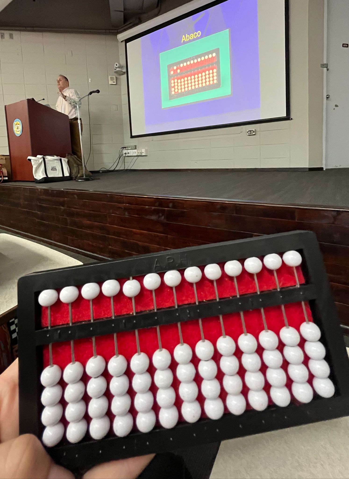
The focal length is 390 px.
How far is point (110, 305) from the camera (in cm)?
19.6
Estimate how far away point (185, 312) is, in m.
0.193
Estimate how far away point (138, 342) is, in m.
0.193
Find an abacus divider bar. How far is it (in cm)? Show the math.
Location: (173, 315)
Opposite edges: (35, 338), (313, 292)
Span in the image = sqrt((313 - 35)^2 + (338 - 292)^2) = 282 px
Actual span: about 13.8 cm
Distance from the camera = focal length * actual span / span in the image = 390 * 13.8 / 282 = 19.1 cm
